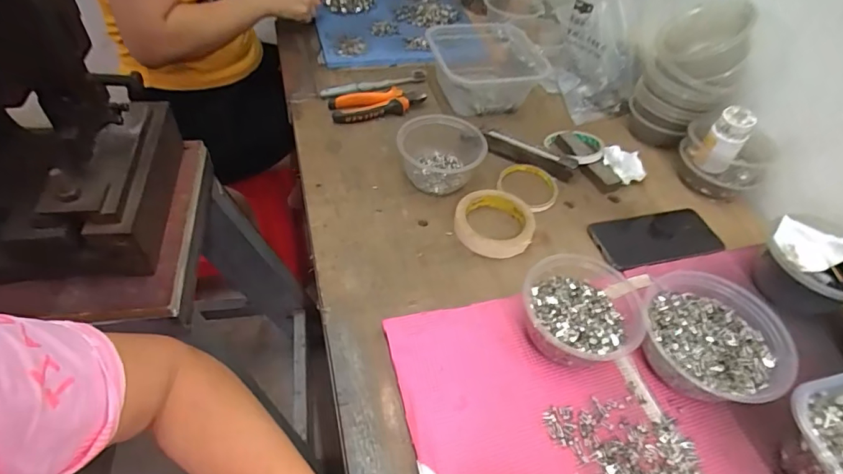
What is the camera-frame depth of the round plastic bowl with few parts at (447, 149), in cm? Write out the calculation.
Edges: (396, 146), (487, 146)
Physical size across the view ≈ 12.3 cm
Size in the image = 487 − 396 = 91 px
Focal length ≈ 470 px
Distance from the camera = focal length × physical size / size in the image = 470 × 12.3 / 91 = 63.5 cm
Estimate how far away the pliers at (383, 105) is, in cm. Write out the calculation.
Edges: (331, 111), (427, 96)
Physical size across the view ≈ 15.2 cm
Size in the image = √((427 − 331)² + (111 − 96)²) = 97 px
Distance from the camera = focal length × physical size / size in the image = 470 × 15.2 / 97 = 73.6 cm
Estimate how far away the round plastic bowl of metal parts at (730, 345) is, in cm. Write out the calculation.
Edges: (642, 349), (796, 349)
Physical size across the view ≈ 15.4 cm
Size in the image = 796 − 642 = 154 px
Distance from the camera = focal length × physical size / size in the image = 470 × 15.4 / 154 = 47.0 cm
